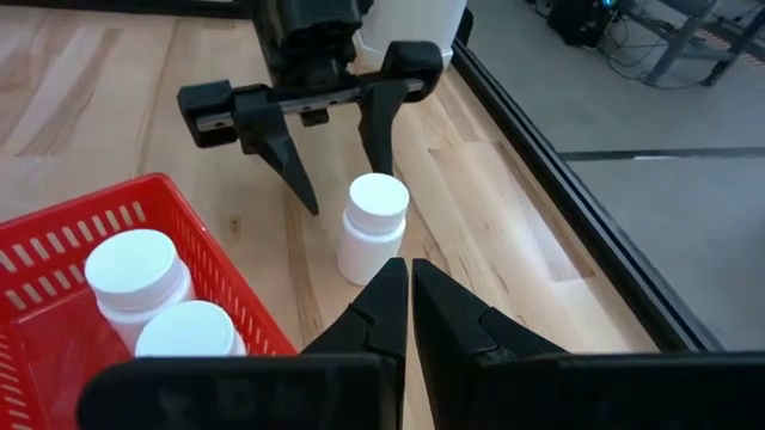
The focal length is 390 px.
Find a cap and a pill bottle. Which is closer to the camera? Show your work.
Cap: at (378, 192), depth ≈ 22.9 cm
Pill bottle: at (193, 330), depth ≈ 15.4 cm
Depths: 15.4 < 22.9
Answer: pill bottle
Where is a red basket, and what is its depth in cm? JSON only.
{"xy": [60, 342], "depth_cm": 21.0}
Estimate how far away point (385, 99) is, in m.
0.275
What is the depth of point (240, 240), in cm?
27.6
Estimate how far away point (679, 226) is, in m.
1.743
